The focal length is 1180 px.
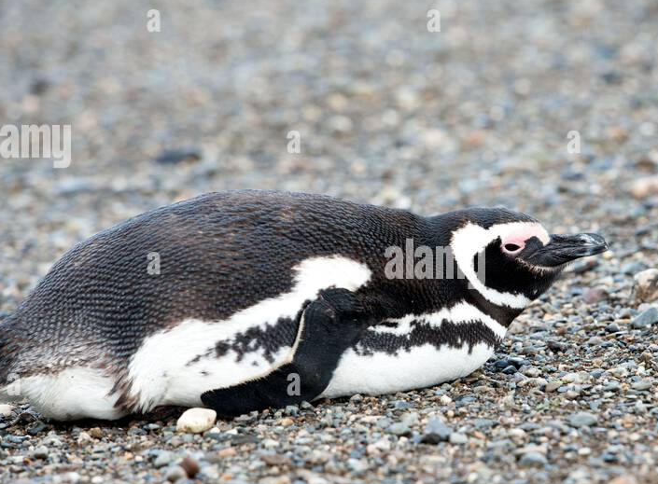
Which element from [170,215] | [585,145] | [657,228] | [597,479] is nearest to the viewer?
[597,479]

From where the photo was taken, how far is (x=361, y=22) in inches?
402

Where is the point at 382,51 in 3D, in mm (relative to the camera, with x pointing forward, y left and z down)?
(9647, -437, -1544)

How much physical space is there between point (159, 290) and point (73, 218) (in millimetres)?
3601

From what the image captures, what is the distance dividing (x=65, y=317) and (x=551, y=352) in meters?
2.09

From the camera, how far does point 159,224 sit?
15.5ft

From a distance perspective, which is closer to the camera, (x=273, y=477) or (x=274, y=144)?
(x=273, y=477)

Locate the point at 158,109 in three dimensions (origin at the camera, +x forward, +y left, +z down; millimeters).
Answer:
(9376, 1319, -1026)

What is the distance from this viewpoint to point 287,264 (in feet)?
15.0

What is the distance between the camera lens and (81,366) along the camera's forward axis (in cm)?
455

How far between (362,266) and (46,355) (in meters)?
1.26

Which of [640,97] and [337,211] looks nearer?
[337,211]

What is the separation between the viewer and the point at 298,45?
9950mm

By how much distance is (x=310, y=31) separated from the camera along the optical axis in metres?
10.2

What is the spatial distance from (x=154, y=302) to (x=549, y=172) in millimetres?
3742

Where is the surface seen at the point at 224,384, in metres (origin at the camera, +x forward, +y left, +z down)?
(4.58, 0.40, 0.55)

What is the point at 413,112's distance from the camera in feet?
28.6

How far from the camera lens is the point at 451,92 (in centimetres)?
891

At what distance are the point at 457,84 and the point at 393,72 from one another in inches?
22.5

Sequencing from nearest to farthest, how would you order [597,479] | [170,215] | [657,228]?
[597,479] < [170,215] < [657,228]

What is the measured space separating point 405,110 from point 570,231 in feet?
7.87

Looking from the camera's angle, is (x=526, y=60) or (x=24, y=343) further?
(x=526, y=60)

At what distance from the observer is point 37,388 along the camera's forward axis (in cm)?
463
